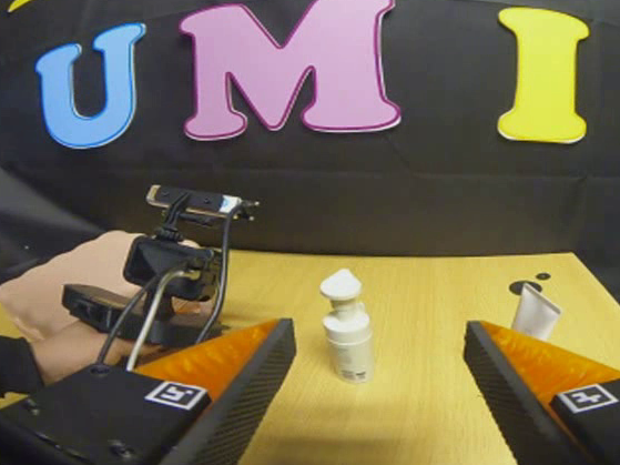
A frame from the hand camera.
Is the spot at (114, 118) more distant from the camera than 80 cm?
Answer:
Nope
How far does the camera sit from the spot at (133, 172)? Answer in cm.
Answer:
64.1
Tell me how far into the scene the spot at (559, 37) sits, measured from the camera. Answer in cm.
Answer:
31.2
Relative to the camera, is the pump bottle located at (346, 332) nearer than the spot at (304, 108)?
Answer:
Yep
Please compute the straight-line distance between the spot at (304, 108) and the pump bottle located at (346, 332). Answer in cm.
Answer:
37.5
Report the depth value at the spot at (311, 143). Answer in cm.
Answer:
52.1
